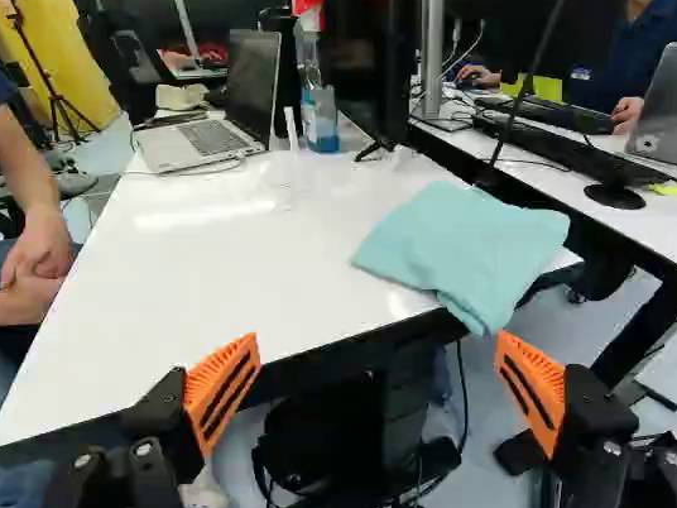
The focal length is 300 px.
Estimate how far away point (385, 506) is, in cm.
80.7
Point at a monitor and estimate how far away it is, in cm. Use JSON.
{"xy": [361, 47], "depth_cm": 56.9}
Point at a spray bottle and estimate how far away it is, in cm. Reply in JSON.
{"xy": [321, 116], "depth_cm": 63.1}
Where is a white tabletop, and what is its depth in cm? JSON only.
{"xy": [210, 273], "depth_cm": 36.0}
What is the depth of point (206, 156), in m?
0.624
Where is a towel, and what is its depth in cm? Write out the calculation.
Pixel: (462, 249)
Endpoints: (399, 206), (532, 281)
Size in pixels = sqrt((532 - 399)**2 + (281 - 206)**2) = 153 px
Actual size ~ 21.2 cm
Distance from the camera = focal length * actual size / size in pixels = 300 * 21.2 / 153 = 41.6 cm
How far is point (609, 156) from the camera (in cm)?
59.7
